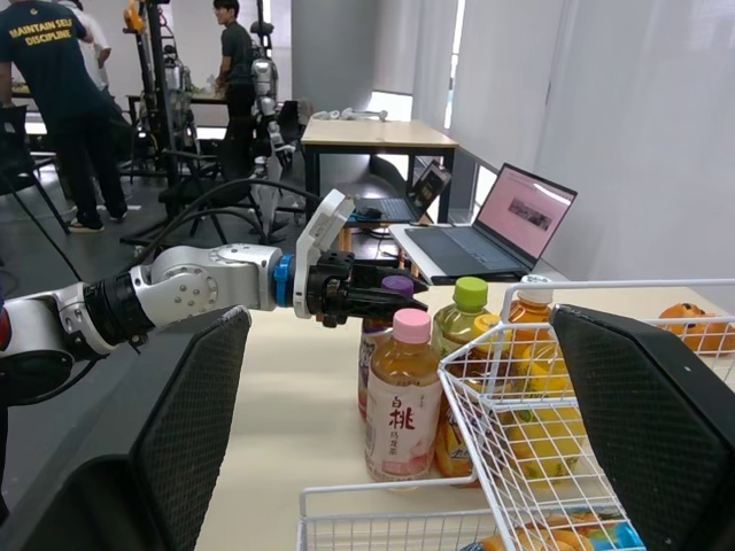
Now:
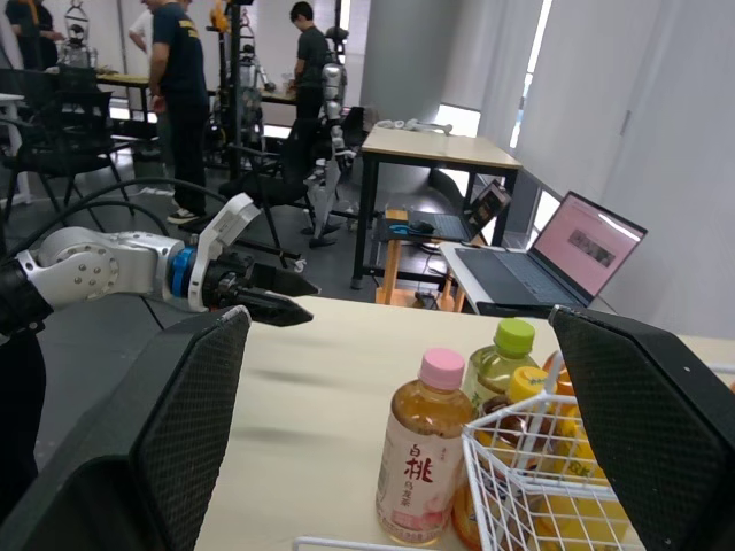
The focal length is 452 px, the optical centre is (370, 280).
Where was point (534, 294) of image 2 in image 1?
[483, 263]
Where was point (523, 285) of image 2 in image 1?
[472, 256]
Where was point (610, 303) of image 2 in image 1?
[552, 263]
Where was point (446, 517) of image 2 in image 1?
[430, 459]
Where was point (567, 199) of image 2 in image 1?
[503, 171]
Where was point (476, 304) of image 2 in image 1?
[430, 279]
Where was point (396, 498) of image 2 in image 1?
[384, 449]
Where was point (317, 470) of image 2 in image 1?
[307, 440]
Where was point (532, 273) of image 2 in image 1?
[479, 244]
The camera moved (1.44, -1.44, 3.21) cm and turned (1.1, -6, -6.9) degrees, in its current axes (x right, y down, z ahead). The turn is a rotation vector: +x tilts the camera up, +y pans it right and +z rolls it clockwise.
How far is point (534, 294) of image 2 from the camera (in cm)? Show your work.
Match in image 1: (483, 263)
Lens distortion: small
Corrected for the turn = (483, 263) rotated by (-1.1, 6, 6.9) degrees = (535, 288)
Shift in y = 288 − 294 = -6 px, too small to triangulate
Estimated depth ≈ 102.1 cm
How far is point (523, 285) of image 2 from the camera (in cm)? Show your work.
Match in image 1: (472, 256)
Lens distortion: small
Corrected for the turn = (472, 256) rotated by (-1.1, 6, 6.9) degrees = (525, 280)
Shift in y = 280 − 285 = -5 px, too small to triangulate
Estimated depth ≈ 106.4 cm
